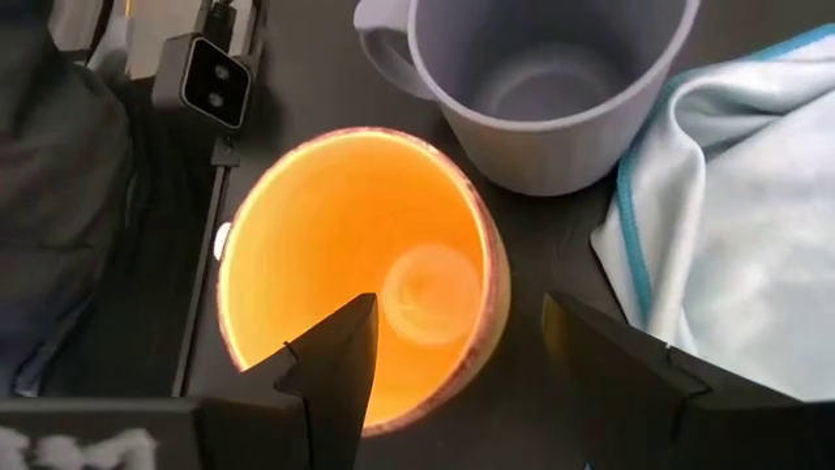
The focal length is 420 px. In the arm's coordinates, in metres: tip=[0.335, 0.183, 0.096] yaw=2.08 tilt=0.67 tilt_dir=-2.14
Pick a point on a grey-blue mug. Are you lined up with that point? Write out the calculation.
Grey-blue mug: at (540, 71)
Going straight down, the gripper lands at: (516, 319)
Offset right in the picture ~ 0.019 m
Offset up in the picture ~ 0.124 m
Picture right, in the arm's axes = (cos(yaw), sin(yaw)) = (cos(2.08), sin(2.08)) = (-0.487, 0.873)
Picture up, in the arm's axes = (-sin(yaw), cos(yaw)) = (-0.873, -0.487)
Move = offset right * picture right + offset up * picture up = 0.019 * (-0.487, 0.873) + 0.124 * (-0.873, -0.487) = (-0.118, -0.044) m
Goal = tip + move = (0.335, 0.183) + (-0.118, -0.044) = (0.217, 0.139) m
Length of the move = sqrt((-0.118)**2 + (-0.044)**2) = 0.126 m
Lined up (within 0.02 m)? 0.126 >= 0.02, so no
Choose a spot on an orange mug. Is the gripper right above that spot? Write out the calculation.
Orange mug: at (363, 219)
Going straight down, the gripper lands at: (516, 319)
Offset right in the picture ~ -0.049 m
Offset up in the picture ~ 0.038 m
Picture right, in the arm's axes = (cos(yaw), sin(yaw)) = (cos(2.08), sin(2.08)) = (-0.487, 0.873)
Picture up, in the arm's axes = (-sin(yaw), cos(yaw)) = (-0.873, -0.487)
Move = offset right * picture right + offset up * picture up = -0.049 * (-0.487, 0.873) + 0.038 * (-0.873, -0.487) = (-0.009, -0.061) m
Goal = tip + move = (0.335, 0.183) + (-0.009, -0.061) = (0.326, 0.122) m
Length of the move = sqrt((-0.009)**2 + (-0.061)**2) = 0.062 m
Lined up (within 0.02 m)? 0.062 >= 0.02, so no
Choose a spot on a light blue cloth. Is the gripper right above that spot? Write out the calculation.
Light blue cloth: at (714, 236)
Going straight down, the gripper lands at: (516, 319)
Offset right in the picture ~ 0.081 m
Offset up in the picture ~ 0.030 m
Picture right, in the arm's axes = (cos(yaw), sin(yaw)) = (cos(2.08), sin(2.08)) = (-0.487, 0.873)
Picture up, in the arm's axes = (-sin(yaw), cos(yaw)) = (-0.873, -0.487)
Move = offset right * picture right + offset up * picture up = 0.081 * (-0.487, 0.873) + 0.030 * (-0.873, -0.487) = (-0.066, 0.056) m
Goal = tip + move = (0.335, 0.183) + (-0.066, 0.056) = (0.269, 0.239) m
Length of the move = sqrt((-0.066)**2 + 0.056**2) = 0.087 m
Lined up (within 0.02 m)? 0.087 >= 0.02, so no
